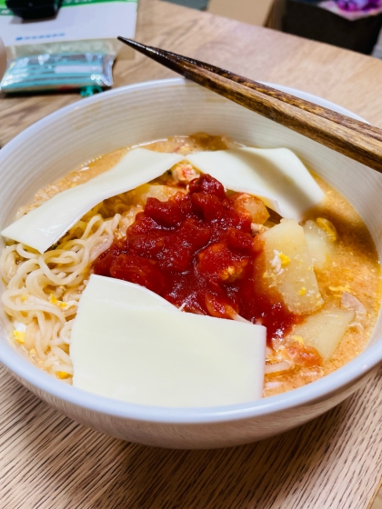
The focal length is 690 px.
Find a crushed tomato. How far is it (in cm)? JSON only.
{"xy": [197, 256], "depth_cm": 31.7}
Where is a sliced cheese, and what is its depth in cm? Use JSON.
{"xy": [161, 350], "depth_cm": 27.5}
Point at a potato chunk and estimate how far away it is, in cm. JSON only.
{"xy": [289, 267], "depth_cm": 31.0}
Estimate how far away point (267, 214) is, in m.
0.341
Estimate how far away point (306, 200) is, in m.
0.353
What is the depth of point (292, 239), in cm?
31.3
